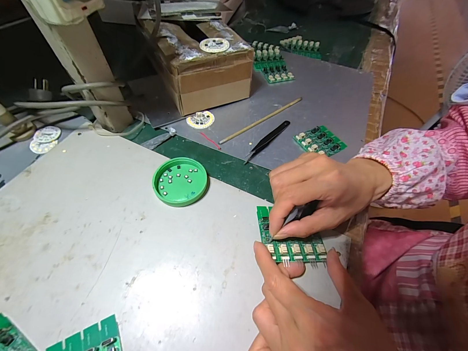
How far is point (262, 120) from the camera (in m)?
0.348
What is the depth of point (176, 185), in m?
0.254
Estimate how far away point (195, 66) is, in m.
0.328
